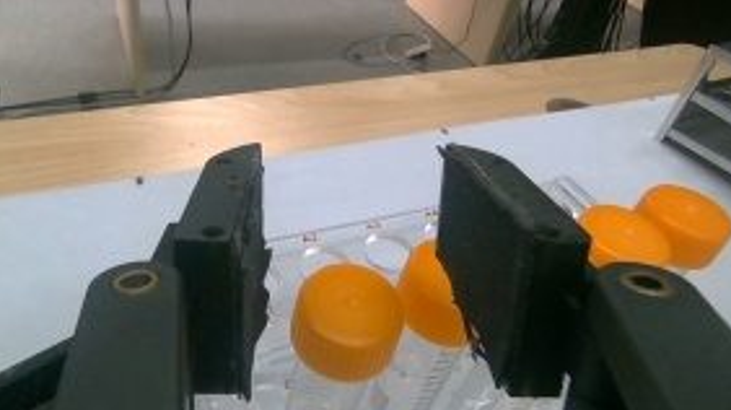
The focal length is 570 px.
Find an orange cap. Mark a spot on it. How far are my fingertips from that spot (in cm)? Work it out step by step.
Where the fingertips would meet: pixel (345, 194), depth ≈ 11.2 cm
Orange cap: pixel (346, 317), depth ≈ 10.5 cm
Forward = object depth - fingertip depth = 10.5 - 11.2 = -0.7 cm
Right of the fingertips ≈ 0.0 cm
Down from the fingertips ≈ 2.3 cm
Straight-line distance = sqrt(forward^2 + right^2 + down^2) = sqrt((-0.7)^2 + 0.0^2 + 2.3^2) = 2.4 cm
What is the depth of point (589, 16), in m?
1.397
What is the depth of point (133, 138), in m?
0.367
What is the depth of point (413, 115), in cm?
42.3
